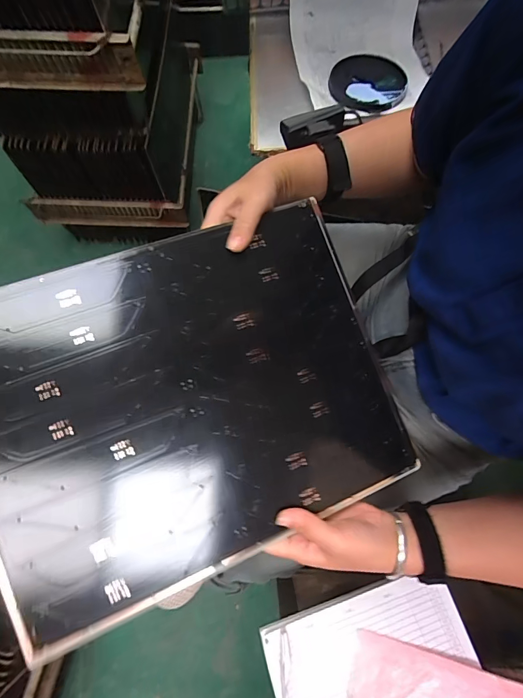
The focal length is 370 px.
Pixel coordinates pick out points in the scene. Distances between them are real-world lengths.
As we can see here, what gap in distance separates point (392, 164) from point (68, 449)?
1.430ft

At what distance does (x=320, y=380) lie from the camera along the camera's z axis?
375 millimetres

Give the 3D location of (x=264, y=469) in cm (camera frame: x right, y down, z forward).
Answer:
(0.2, 11.4, 35.4)

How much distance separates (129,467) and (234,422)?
0.332 ft

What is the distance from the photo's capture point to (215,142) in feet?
4.11

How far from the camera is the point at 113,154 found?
74.5 cm

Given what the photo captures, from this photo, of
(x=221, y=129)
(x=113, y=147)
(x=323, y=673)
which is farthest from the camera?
(x=221, y=129)

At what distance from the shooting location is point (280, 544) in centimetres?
34.9

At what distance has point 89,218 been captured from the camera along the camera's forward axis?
0.92 metres

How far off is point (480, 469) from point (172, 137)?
3.751 ft

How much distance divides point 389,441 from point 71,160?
31.99 inches

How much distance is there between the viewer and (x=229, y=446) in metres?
0.35

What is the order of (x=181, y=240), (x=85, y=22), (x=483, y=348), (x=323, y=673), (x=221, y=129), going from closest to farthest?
(x=483, y=348)
(x=181, y=240)
(x=323, y=673)
(x=85, y=22)
(x=221, y=129)

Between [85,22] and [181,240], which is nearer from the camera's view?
[181,240]

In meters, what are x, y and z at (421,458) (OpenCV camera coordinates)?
(0.216, 0.147, 0.505)

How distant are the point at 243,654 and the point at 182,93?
1481mm

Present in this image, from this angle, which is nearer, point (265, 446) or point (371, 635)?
point (265, 446)

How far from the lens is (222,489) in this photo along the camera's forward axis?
345 mm

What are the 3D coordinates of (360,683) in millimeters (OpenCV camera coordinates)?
(104, 353, 401)

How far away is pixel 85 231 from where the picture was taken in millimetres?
1016

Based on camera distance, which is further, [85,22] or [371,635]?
[85,22]

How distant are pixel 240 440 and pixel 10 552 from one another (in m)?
0.21

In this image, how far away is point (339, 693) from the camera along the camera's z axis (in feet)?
1.31
